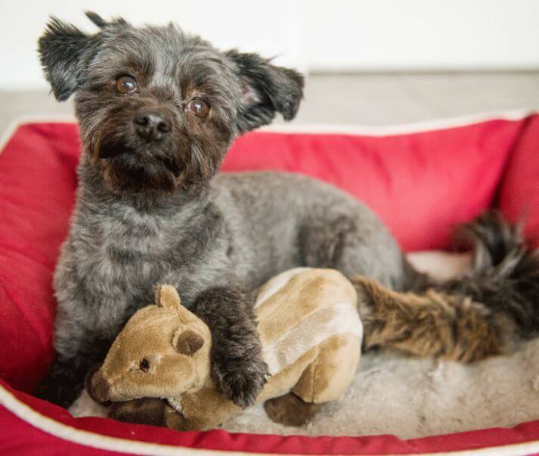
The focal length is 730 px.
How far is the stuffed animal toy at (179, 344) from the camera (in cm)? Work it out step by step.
Opposite edges: (92, 375), (360, 361)
True size ≈ 20.2 cm
Size in pixels = √((360 − 92)² + (375 − 361)²) = 268 px
Depth = focal length × true size / size in pixels = 730 × 20.2 / 268 = 55.0 cm
